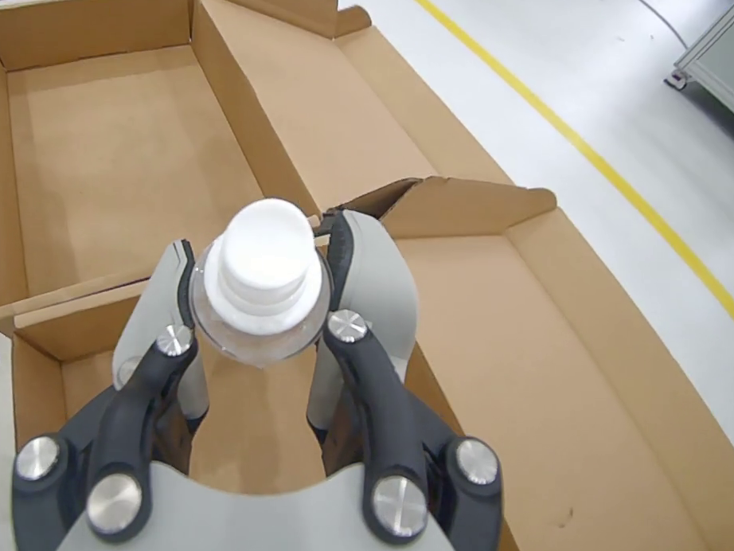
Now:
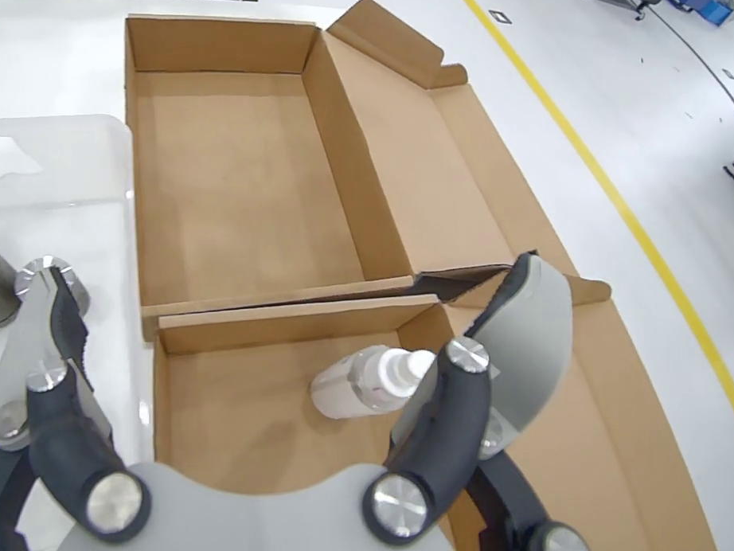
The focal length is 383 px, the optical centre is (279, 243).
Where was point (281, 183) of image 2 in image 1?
[178, 156]
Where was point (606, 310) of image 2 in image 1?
[555, 220]
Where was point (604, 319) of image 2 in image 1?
[556, 230]
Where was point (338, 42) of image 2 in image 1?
[217, 0]
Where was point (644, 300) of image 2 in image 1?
[613, 223]
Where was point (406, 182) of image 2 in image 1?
[306, 123]
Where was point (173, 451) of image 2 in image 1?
hidden
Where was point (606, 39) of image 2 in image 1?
out of view
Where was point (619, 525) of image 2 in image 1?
[618, 446]
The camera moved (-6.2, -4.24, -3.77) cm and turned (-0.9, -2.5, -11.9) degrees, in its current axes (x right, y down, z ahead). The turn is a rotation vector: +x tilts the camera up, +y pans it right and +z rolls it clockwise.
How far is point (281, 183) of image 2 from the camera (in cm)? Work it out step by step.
Match in image 1: (178, 156)
Lens distortion: small
With the camera's turn undone = (178, 156) rotated by (0.9, 2.5, 11.9) degrees = (216, 133)
Disparity in x = 216 − 281 = -65 px
Pixels from centre = 216 − 279 = -63 px
Depth = (focal length × move right − pixels from centre × move ahead) ÷ disparity = (383 × (-6.2) − (-63) × (-3.77)) ÷ (-65) = (-2374.6 − 237.51) ÷ (-65) = -2612.11 ÷ (-65) = 40.2 cm
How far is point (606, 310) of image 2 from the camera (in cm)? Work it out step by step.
Match in image 1: (555, 220)
Lens distortion: too large to triangulate
Depth ≈ 39.1 cm
